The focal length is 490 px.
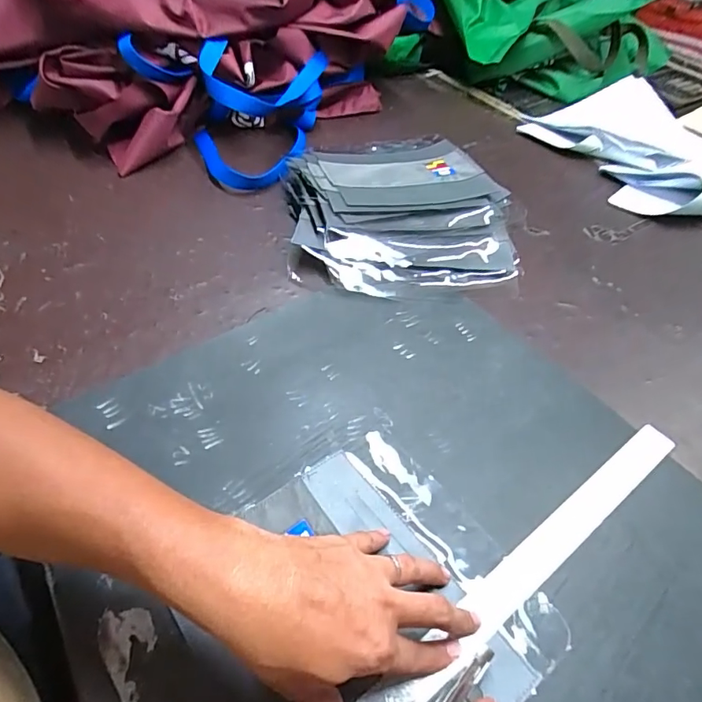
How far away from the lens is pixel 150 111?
728mm

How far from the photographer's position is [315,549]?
291 mm

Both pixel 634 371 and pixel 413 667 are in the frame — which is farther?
pixel 634 371

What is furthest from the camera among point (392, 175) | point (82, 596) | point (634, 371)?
point (392, 175)

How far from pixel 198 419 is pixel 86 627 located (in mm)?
178

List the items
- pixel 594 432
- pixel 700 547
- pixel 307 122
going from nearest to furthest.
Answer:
pixel 700 547, pixel 594 432, pixel 307 122

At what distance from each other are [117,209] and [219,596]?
594mm

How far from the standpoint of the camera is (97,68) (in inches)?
28.32

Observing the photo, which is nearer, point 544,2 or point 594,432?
point 594,432

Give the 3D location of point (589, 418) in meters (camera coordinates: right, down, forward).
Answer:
(0.234, 0.066, 0.478)

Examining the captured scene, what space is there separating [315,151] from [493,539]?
22.99 inches

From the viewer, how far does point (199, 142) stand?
814 mm

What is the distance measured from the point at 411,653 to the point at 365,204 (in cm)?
48.7

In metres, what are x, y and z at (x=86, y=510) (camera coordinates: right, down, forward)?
(-0.144, 0.087, 0.265)

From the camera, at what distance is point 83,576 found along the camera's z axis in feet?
1.178

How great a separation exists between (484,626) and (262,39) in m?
0.813

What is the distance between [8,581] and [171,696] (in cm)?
18.6

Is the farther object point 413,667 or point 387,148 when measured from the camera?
point 387,148

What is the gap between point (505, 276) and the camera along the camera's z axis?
0.602 metres

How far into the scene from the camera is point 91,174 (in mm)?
720

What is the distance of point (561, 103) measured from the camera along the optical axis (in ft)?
3.177

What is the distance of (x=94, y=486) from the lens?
27.3cm

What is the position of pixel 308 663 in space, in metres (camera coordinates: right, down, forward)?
(-0.022, 0.163, 0.254)
